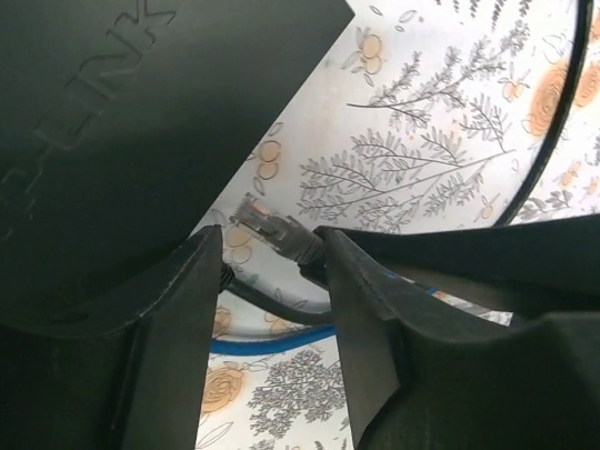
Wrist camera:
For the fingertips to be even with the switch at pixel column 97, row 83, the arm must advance 6 mm.
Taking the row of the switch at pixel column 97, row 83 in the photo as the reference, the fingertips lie below it.
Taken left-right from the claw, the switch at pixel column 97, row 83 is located 43 mm to the left.
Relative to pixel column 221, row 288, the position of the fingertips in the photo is higher.
